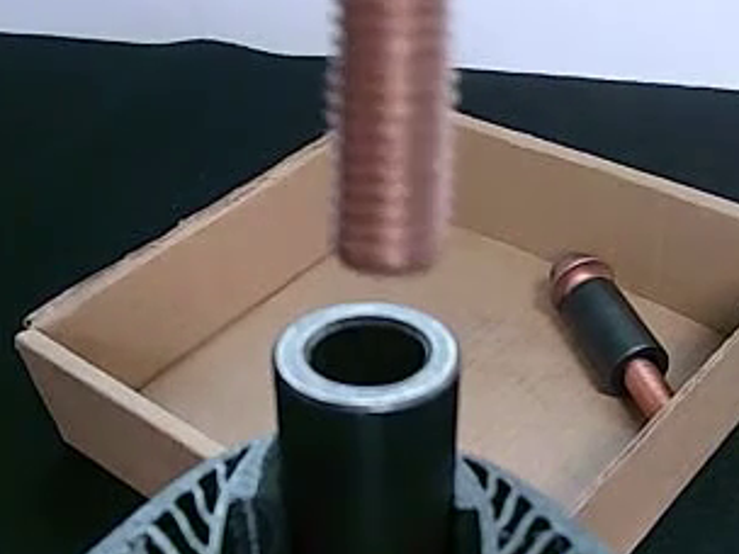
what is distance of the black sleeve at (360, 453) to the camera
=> 10.9 centimeters.
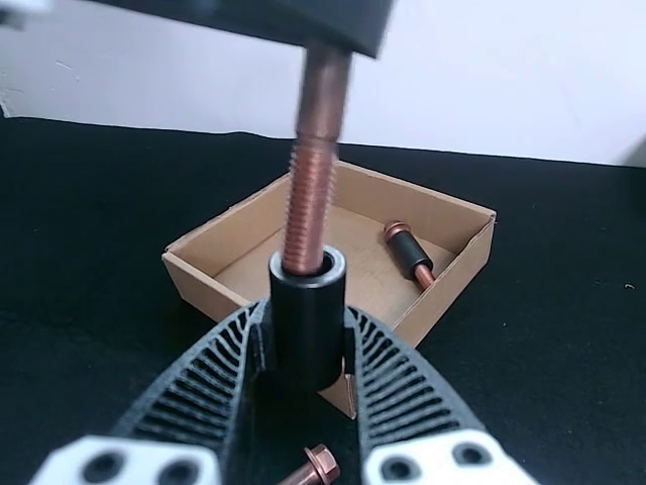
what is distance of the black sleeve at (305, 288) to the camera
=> 10.5 centimeters.
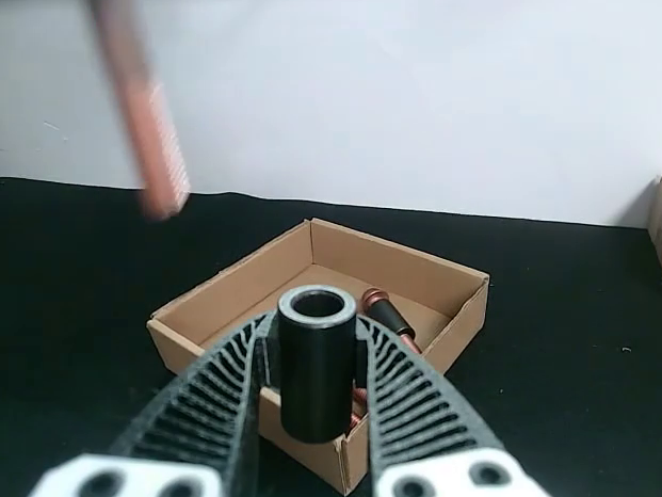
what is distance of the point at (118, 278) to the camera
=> 43.2 centimeters.
